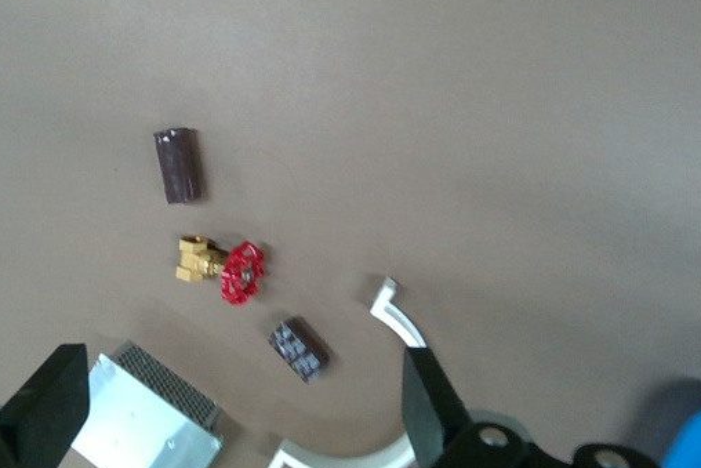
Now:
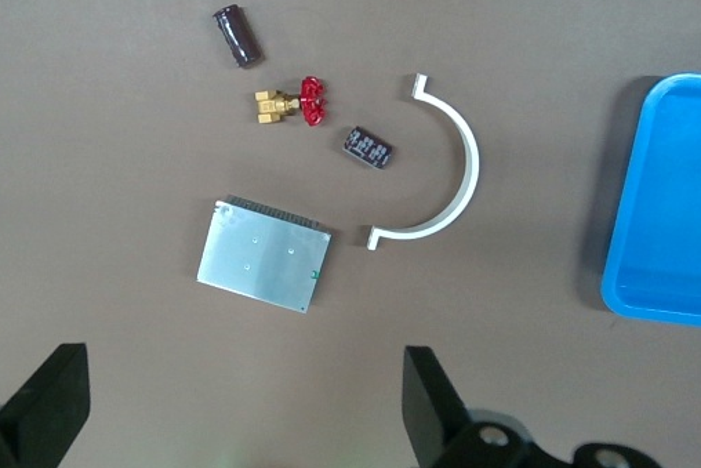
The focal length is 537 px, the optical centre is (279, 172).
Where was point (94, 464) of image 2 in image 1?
out of view
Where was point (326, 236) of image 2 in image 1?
[216, 443]
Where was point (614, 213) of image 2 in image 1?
out of view
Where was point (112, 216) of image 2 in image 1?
out of view
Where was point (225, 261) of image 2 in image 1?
[96, 425]
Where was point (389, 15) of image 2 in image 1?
[371, 194]
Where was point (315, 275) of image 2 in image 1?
out of view
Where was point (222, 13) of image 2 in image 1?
[166, 135]
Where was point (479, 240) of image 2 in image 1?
out of view
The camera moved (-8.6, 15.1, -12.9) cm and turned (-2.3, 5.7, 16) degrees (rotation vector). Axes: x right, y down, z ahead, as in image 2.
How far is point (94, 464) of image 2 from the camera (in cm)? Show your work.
Match in image 1: out of view, so can't triangulate
Depth ≈ 70.6 cm
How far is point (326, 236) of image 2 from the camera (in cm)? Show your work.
Match in image 1: (216, 443)
Lens distortion: small
Without the rotation = (216, 443) rotated by (2.3, -5.7, -16) degrees = (238, 433)
Parallax in y = 433 − 236 = 197 px
Pixels from centre = 433 − 172 = 261 px
Depth = (focal length × move down − pixels from centre × move ahead) / parallax = (537 × 15.1 − 261 × (-12.9)) / 197 = (8108.7 − (-3366.9)) / 197 = 11475.6 / 197 = 58.3 cm
